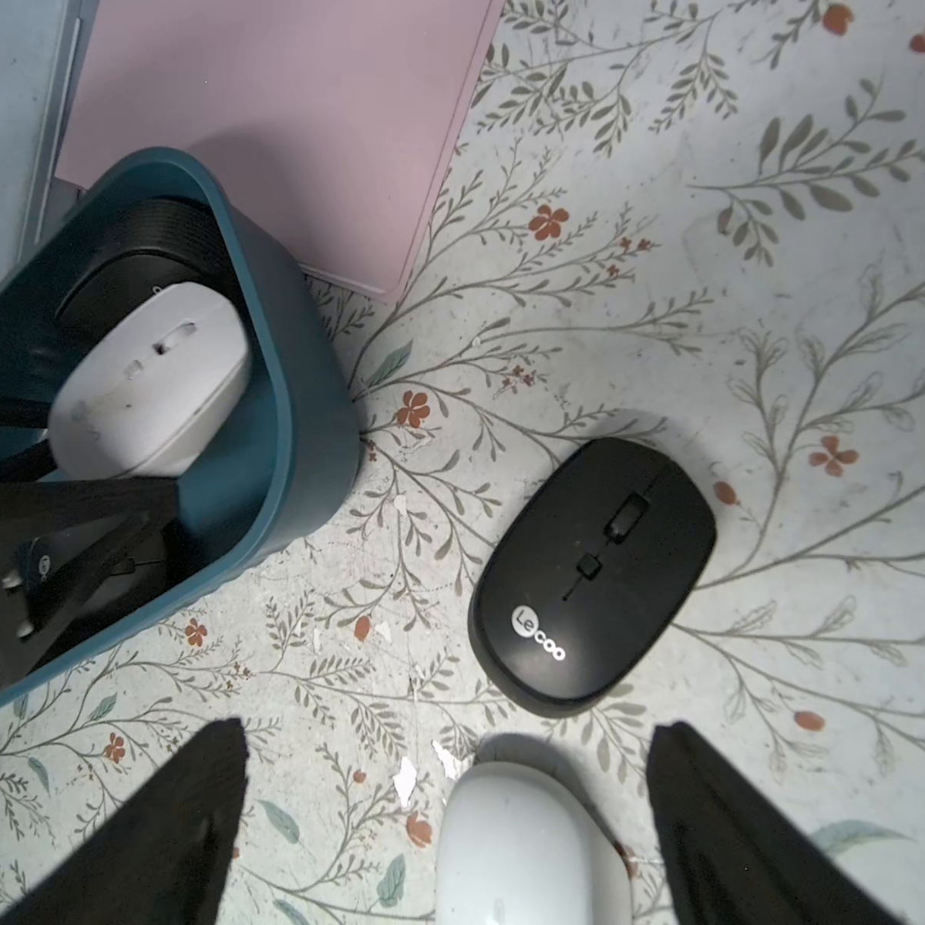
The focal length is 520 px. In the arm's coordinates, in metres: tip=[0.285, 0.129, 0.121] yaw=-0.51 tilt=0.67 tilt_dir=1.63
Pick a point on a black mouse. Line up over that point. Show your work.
Black mouse: pixel (600, 556)
Spot straight below the gripper: (552, 641)
Gap right in the image: about 0.014 m
Gap up in the image: about 0.025 m
Image right, in the arm's axes = (cos(yaw), sin(yaw)) = (cos(-0.51), sin(-0.51)) = (0.873, -0.488)
Image up, in the arm's axes = (-sin(yaw), cos(yaw)) = (0.488, 0.873)
Move = gap right * image right + gap up * image up = 0.014 * (0.873, -0.488) + 0.025 * (0.488, 0.873) = (0.024, 0.015) m
Target = tip + move = (0.285, 0.129) + (0.024, 0.015) = (0.309, 0.144) m
Length of the move = sqrt(0.024^2 + 0.015^2) = 0.028 m
Already lined up (within 0.02 m)? 0.028 >= 0.02, so no
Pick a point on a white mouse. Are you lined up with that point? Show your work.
White mouse: pixel (158, 383)
Spot straight below the gripper: (552, 641)
Gap right in the image: about -0.144 m
Gap up in the image: about 0.082 m
Image right, in the arm's axes = (cos(yaw), sin(yaw)) = (cos(-0.51), sin(-0.51)) = (0.873, -0.488)
Image up, in the arm's axes = (-sin(yaw), cos(yaw)) = (0.488, 0.873)
Move = gap right * image right + gap up * image up = -0.144 * (0.873, -0.488) + 0.082 * (0.488, 0.873) = (-0.086, 0.142) m
Target = tip + move = (0.285, 0.129) + (-0.086, 0.142) = (0.199, 0.271) m
Length of the move = sqrt((-0.086)^2 + 0.142^2) = 0.166 m
Lined up (within 0.02 m)? 0.166 >= 0.02, so no
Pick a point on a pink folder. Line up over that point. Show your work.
Pink folder: pixel (312, 98)
Spot straight below the gripper: (552, 641)
Gap right in the image: about -0.119 m
Gap up in the image: about 0.222 m
Image right, in the arm's axes = (cos(yaw), sin(yaw)) = (cos(-0.51), sin(-0.51)) = (0.873, -0.488)
Image up, in the arm's axes = (-sin(yaw), cos(yaw)) = (0.488, 0.873)
Move = gap right * image right + gap up * image up = -0.119 * (0.873, -0.488) + 0.222 * (0.488, 0.873) = (0.004, 0.252) m
Target = tip + move = (0.285, 0.129) + (0.004, 0.252) = (0.289, 0.381) m
Length of the move = sqrt(0.004^2 + 0.252^2) = 0.252 m
Already lined up (within 0.02 m)? 0.252 >= 0.02, so no
